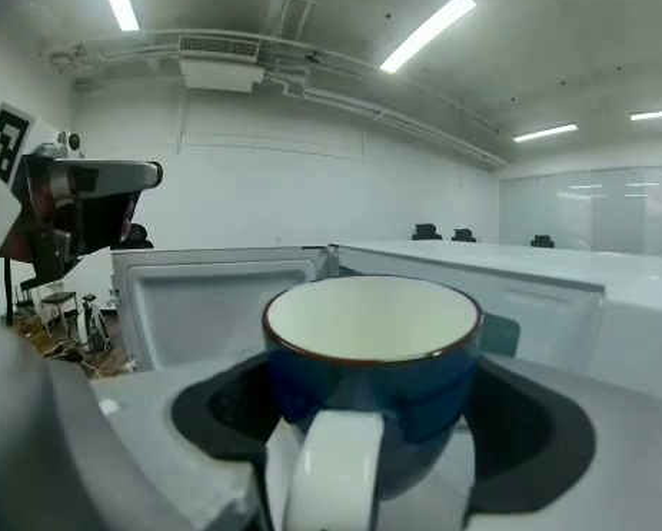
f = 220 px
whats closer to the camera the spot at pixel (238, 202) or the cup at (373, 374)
cup at (373, 374)
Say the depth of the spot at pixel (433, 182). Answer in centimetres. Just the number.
385
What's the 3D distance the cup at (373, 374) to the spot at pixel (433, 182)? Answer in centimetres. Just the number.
464
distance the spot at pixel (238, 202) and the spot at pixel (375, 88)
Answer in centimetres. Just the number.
298
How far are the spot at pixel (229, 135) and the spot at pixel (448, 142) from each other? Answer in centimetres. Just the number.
383
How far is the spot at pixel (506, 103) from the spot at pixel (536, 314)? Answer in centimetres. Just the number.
553
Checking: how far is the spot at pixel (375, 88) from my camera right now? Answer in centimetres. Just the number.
299
